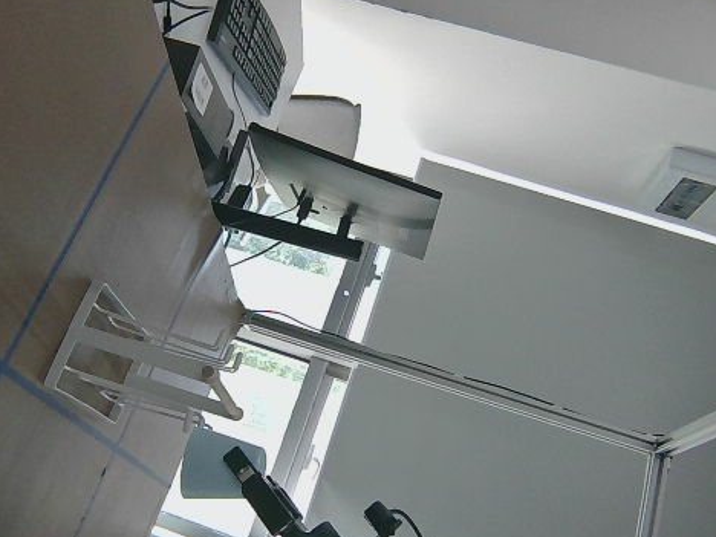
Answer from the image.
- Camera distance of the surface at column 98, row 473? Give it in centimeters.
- 98.6 cm.
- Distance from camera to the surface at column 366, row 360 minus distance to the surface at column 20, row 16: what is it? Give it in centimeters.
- 95.1 cm.
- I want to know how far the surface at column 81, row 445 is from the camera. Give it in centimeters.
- 90.0 cm.
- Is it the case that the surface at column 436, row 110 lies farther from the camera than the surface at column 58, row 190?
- Yes.
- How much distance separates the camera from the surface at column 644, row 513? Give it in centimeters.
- 138.3 cm.
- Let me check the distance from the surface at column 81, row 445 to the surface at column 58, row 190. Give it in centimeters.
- 38.5 cm.
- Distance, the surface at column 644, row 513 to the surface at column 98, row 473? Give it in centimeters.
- 102.1 cm.
